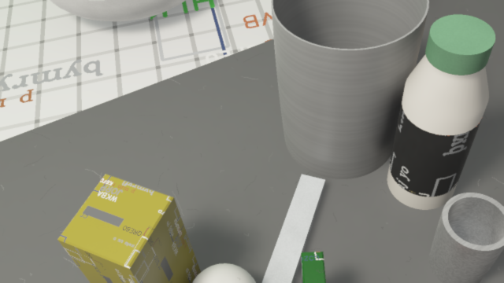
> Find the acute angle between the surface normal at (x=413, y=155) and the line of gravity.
90 degrees
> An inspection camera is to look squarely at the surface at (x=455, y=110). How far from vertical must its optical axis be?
71 degrees
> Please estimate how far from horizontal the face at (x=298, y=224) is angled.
0 degrees
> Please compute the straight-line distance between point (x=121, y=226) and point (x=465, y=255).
17 centimeters
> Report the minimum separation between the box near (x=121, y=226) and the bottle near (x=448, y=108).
13 centimeters
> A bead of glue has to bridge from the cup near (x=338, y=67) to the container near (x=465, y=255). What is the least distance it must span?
6 centimeters
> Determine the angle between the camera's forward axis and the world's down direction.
39 degrees
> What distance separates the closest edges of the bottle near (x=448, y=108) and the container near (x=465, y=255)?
2 centimeters
